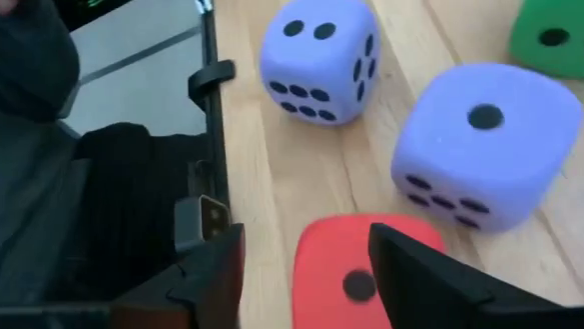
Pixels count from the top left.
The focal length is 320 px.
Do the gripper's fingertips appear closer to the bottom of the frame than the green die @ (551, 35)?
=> yes
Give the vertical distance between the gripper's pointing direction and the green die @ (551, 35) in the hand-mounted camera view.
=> 7.2cm up
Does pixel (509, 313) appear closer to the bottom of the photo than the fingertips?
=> yes
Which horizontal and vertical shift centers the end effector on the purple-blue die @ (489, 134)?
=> 10.4cm right, 1.9cm up
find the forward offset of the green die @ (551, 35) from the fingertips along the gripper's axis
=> 14.6cm
